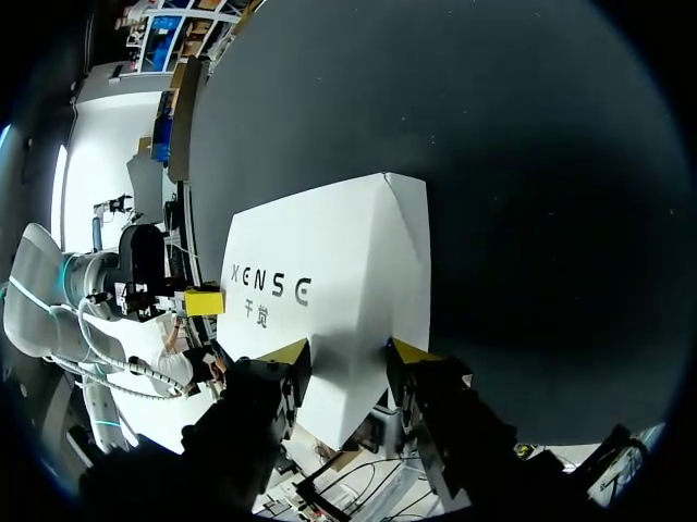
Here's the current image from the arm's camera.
Prompt: How much distance separates the camera from pixel column 180, row 121? Use centimeters. Answer in a sentence.
Response: The camera depth at pixel column 180, row 121 is 118.8 cm.

Prompt: Is pixel column 452, row 240 less than 20 cm out from the lens?
Response: yes

Prompt: From where this photo was taken, how far away is pixel column 363, row 241? Use centimeters. Answer in a sentence.
Response: The distance between the lens and pixel column 363, row 241 is 10.6 cm.

Prompt: Find which of pixel column 369, row 224 and pixel column 436, row 281 lies farther from the camera. Answer in a sentence.
Response: Of pixel column 369, row 224 and pixel column 436, row 281, the one farther from the camera is pixel column 436, row 281.

Prompt: Pixel column 321, row 324 — depth? Use centimeters. Answer in a sentence.
Response: Looking through the camera, pixel column 321, row 324 is about 11.5 cm away.

